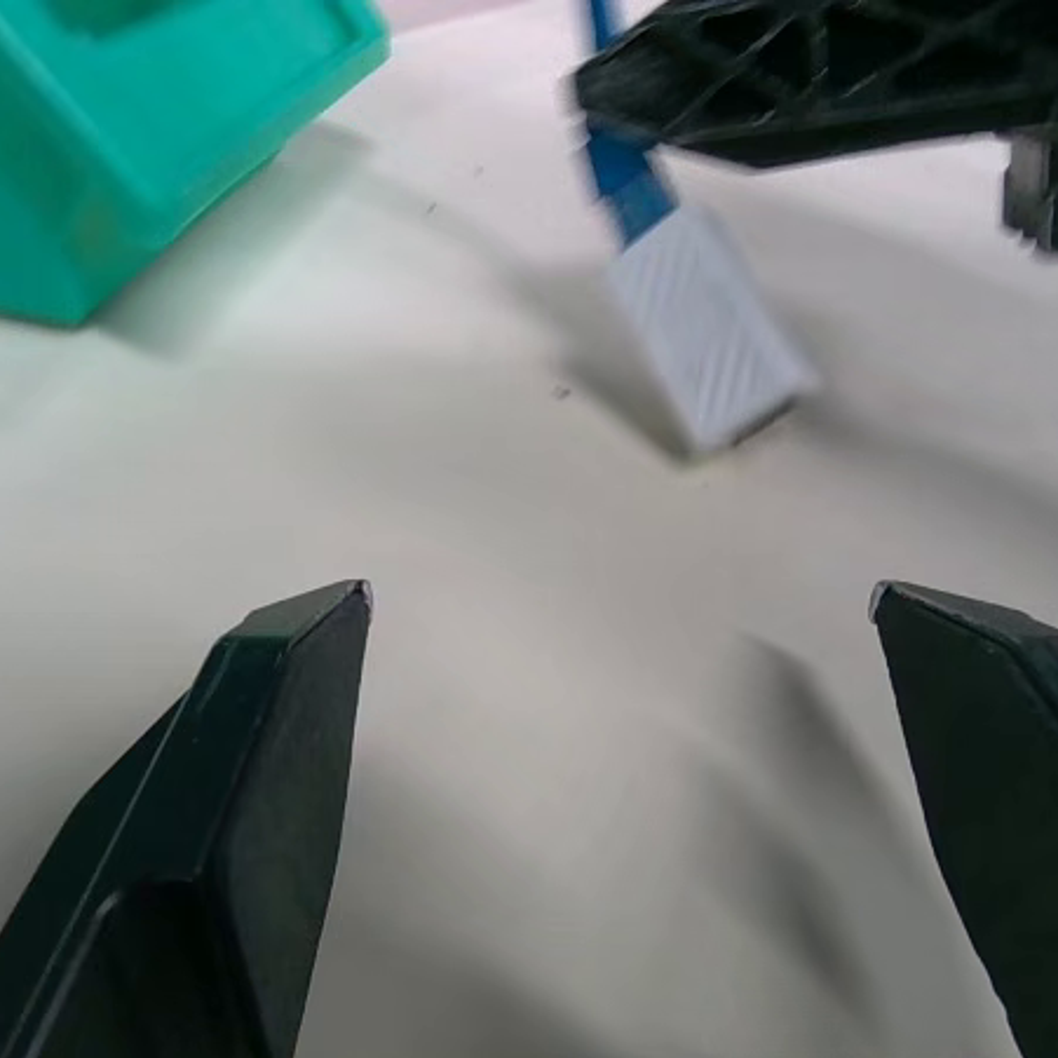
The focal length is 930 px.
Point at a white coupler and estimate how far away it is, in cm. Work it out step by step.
Pixel: (719, 357)
Opposite edges: (642, 237), (761, 426)
Span in the image = √((761 − 642)² + (426 − 237)²) = 223 px
Physical span ≈ 3.6 cm
Distance = focal length × physical span / span in the image = 930 × 3.6 / 223 = 15.0 cm
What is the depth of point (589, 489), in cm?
14.3
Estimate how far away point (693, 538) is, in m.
0.136
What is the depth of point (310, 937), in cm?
8.1
